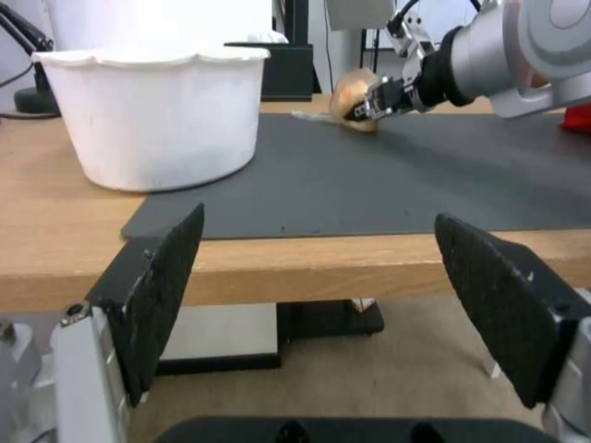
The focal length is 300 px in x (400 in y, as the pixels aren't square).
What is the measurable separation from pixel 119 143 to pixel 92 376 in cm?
24.8

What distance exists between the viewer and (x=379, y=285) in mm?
228

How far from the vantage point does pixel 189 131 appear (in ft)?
0.91

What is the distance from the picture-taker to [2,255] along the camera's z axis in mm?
226

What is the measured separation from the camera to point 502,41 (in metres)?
0.28

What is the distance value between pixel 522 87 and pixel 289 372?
1029mm

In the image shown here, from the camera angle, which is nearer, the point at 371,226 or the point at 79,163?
the point at 371,226

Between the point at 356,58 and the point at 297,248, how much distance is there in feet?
9.70

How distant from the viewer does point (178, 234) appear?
108 mm

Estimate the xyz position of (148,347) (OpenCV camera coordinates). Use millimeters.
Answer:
(-43, 28, 88)

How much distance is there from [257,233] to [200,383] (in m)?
1.00

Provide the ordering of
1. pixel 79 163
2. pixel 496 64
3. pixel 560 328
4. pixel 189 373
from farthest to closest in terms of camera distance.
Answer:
pixel 189 373, pixel 79 163, pixel 496 64, pixel 560 328

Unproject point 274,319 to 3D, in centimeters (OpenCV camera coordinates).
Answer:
(-7.3, 26.3, 108.8)

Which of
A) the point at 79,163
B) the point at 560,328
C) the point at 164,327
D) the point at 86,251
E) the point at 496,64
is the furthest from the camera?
the point at 79,163

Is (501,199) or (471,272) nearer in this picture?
(471,272)

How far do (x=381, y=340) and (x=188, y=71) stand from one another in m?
1.20

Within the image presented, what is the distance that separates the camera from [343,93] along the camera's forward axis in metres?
0.48

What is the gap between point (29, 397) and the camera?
7.2 centimetres

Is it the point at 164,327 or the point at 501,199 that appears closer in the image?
the point at 164,327

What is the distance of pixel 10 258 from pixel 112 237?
0.230ft

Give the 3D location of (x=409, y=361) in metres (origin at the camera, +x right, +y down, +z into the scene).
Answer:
(0.456, 0.413, 1.179)

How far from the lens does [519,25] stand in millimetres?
257

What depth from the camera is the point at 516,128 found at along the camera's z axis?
0.53 metres
